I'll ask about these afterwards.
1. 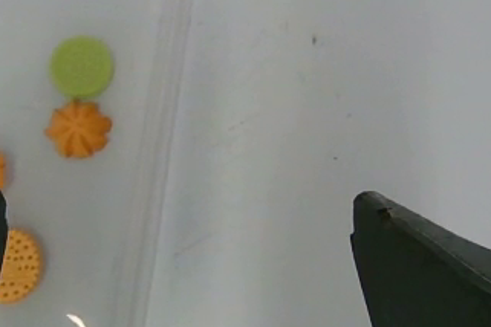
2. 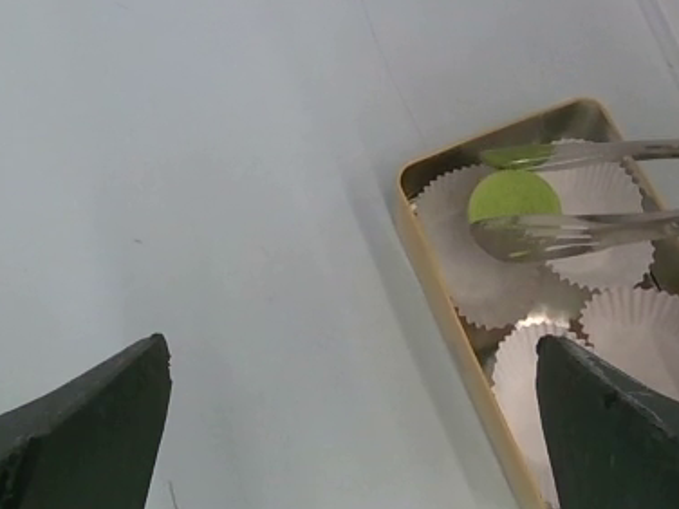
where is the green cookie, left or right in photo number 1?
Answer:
left
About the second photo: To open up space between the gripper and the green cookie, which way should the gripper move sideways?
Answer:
left
